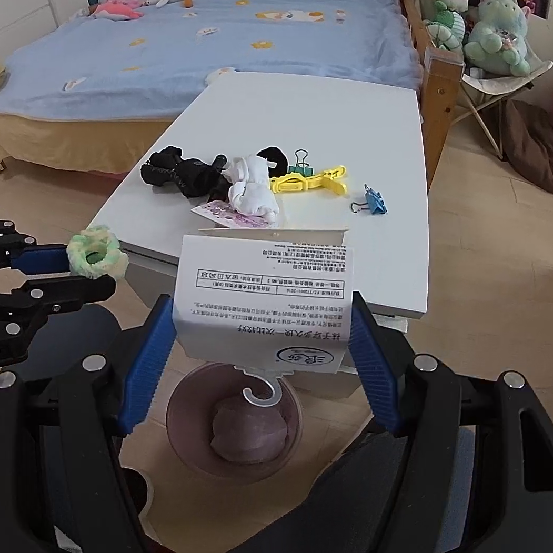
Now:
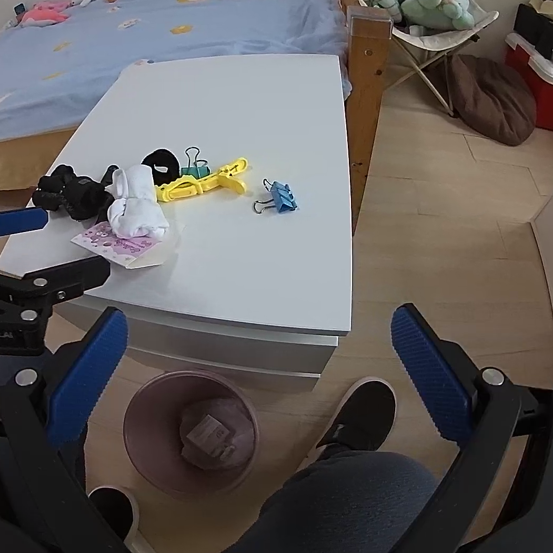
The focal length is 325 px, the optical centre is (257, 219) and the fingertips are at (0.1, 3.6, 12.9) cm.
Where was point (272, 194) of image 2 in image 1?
[367, 198]
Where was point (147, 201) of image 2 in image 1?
[265, 187]
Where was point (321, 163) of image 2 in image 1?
[405, 180]
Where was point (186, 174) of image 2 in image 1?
[294, 172]
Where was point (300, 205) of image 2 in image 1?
[389, 211]
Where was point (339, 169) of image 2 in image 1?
[418, 187]
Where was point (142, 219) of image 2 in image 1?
[261, 201]
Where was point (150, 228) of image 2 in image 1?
[267, 209]
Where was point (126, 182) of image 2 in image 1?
[246, 168]
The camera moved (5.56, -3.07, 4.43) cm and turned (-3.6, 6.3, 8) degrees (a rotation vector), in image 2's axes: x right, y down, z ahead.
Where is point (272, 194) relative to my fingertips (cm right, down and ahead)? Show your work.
Same point in image 1: (367, 198)
Lens distortion: too large to triangulate
Depth ≈ 26.6 cm
Right of the camera = (x - centre x) · depth / focal length = (272 - 257) · 26.6 / 325 = 1.2 cm
Down from the camera = (y - centre y) · depth / focal length = (194 - 219) · 26.6 / 325 = -2.0 cm
From the fingertips = (right, down, depth) - fingertips = (1.2, -2.0, 26.6) - (0.1, 3.6, 12.9) = (1.1, -5.6, 13.7) cm
Between the fingers? no
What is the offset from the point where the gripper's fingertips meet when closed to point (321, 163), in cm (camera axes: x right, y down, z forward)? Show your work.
Same point in image 1: (405, 180)
Lens distortion: too large to triangulate
Depth ≈ 29.0 cm
Right of the camera ≈ 5.9 cm
Down from the camera ≈ -5.1 cm
From the fingertips = (right, down, depth) - fingertips = (5.9, -5.1, 29.0) - (0.1, 3.6, 12.9) = (5.8, -8.7, 16.1) cm
Between the fingers? no
